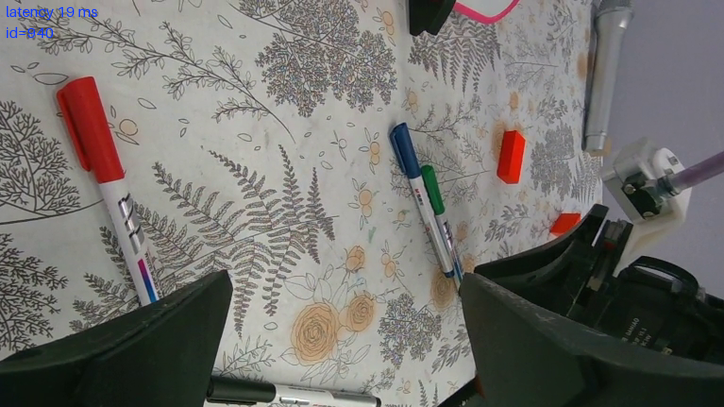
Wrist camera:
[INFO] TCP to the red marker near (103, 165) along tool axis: 46 millimeters
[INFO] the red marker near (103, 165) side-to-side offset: left by 100 millimeters
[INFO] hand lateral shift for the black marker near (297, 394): left by 29 millimeters
